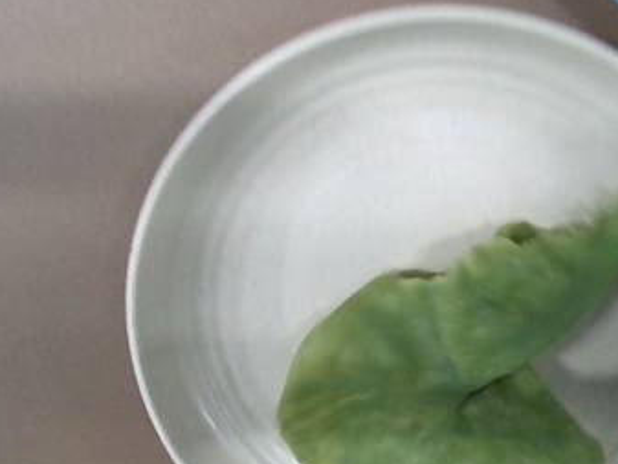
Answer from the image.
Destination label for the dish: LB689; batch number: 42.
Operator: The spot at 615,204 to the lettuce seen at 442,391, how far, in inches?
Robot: 3.2
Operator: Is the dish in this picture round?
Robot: Yes, the dish has a round rim.
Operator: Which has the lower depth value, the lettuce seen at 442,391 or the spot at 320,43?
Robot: spot at 320,43
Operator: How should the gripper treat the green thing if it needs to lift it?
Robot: Pinch it gently to avoid tearing
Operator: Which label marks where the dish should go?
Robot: LB689
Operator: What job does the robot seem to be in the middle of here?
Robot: Placing or picking up a leafy item
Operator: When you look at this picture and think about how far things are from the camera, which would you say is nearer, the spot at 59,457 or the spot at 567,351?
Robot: spot at 567,351
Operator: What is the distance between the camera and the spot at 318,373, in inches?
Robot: 9.5
